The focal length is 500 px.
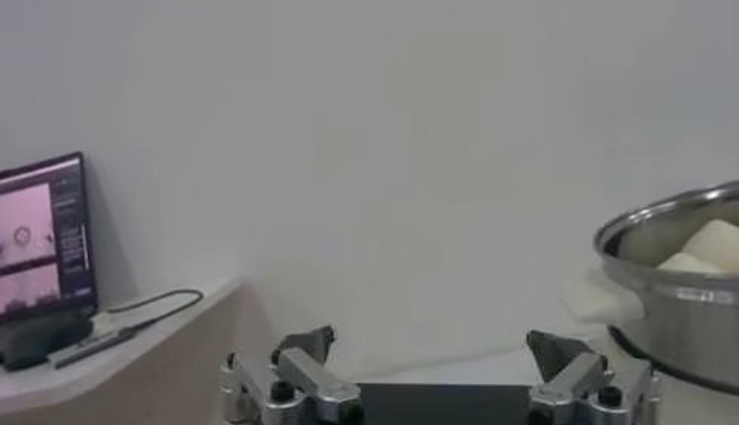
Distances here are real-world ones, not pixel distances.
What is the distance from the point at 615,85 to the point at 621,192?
0.482ft

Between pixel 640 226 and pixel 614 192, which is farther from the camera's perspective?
pixel 614 192

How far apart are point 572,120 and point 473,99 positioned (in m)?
0.140

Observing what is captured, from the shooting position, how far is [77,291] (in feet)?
2.684

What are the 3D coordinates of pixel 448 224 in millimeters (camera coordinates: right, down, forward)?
(117, 18, 726)

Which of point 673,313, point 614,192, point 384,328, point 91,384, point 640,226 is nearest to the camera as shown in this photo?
point 673,313

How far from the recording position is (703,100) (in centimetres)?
62.3

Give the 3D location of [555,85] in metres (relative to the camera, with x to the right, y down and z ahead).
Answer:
(0.259, -0.176, 0.670)

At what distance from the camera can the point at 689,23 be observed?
24.37 inches

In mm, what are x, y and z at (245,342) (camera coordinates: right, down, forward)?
(-199, 211, 826)

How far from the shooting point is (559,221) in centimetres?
68.7

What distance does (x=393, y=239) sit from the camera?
29.47 inches

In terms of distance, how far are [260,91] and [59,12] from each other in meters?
0.370

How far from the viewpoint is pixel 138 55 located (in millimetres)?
819

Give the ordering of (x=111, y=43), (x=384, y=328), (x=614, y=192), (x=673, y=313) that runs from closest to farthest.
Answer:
1. (x=673, y=313)
2. (x=614, y=192)
3. (x=384, y=328)
4. (x=111, y=43)

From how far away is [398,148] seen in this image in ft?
2.403

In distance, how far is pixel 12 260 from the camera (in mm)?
853

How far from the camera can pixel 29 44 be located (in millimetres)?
866

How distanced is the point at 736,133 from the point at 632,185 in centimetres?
14.7

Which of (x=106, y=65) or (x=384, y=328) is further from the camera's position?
(x=106, y=65)

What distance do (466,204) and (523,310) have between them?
0.177 meters

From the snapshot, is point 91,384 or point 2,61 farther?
point 2,61

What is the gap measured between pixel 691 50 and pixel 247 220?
68.2 cm
